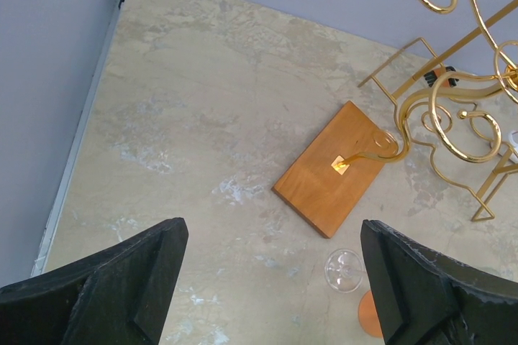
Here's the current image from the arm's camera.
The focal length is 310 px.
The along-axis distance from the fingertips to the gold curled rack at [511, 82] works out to 12.8 cm.
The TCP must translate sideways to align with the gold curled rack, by 17.8 cm to the right.
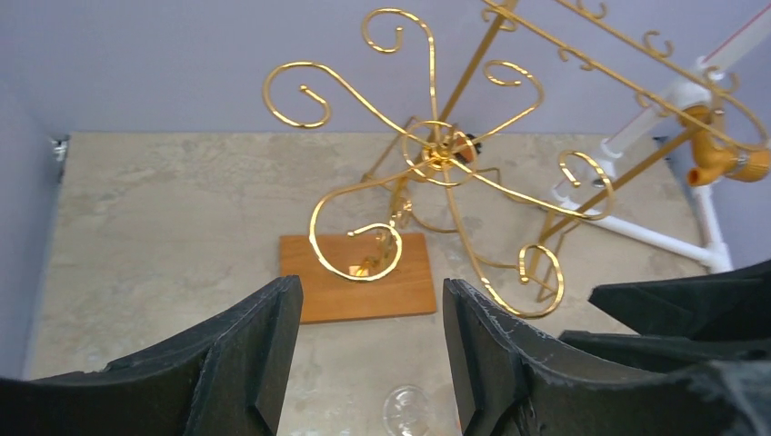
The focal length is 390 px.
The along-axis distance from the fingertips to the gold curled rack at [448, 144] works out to 14.4 cm.
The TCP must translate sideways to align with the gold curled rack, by 4.8 cm to the right.
